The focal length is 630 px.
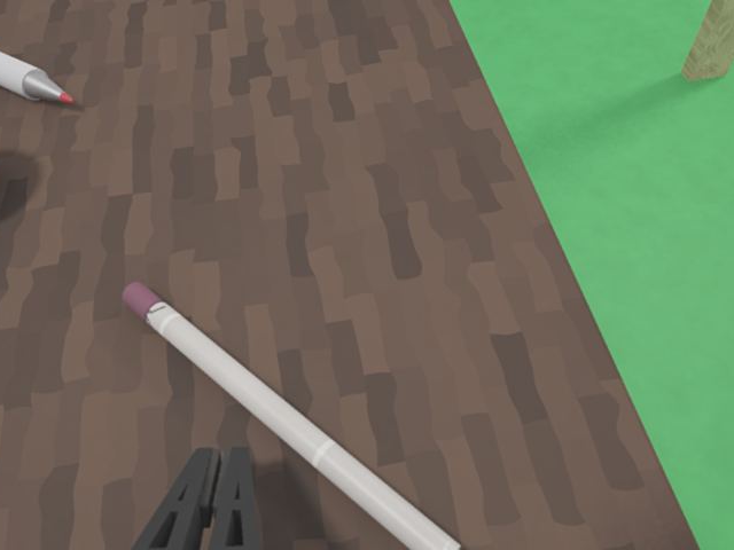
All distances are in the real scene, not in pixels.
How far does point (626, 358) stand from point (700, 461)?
7.49 inches

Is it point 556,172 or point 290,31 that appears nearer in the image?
point 290,31

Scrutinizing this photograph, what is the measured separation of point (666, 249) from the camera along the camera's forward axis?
1235 mm

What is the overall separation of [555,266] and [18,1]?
0.297 meters

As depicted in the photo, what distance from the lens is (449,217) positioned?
0.704 ft

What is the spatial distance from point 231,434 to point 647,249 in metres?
1.213

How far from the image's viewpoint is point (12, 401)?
0.178 m

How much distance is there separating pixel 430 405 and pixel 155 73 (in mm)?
192

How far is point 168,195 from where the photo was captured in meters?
0.226

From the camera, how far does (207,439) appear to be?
17.0 centimetres

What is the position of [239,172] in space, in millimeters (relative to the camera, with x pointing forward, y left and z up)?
(231, 48, 38)

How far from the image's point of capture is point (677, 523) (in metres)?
0.155

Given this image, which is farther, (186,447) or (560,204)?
(560,204)

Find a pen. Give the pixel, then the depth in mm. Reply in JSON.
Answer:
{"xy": [290, 425], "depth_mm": 164}

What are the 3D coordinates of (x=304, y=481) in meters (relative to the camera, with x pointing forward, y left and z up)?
(0.163, 0.016, -0.054)

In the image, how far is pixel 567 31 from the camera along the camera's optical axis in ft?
5.440

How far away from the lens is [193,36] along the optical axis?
0.285 metres

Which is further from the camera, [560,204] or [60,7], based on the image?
[560,204]
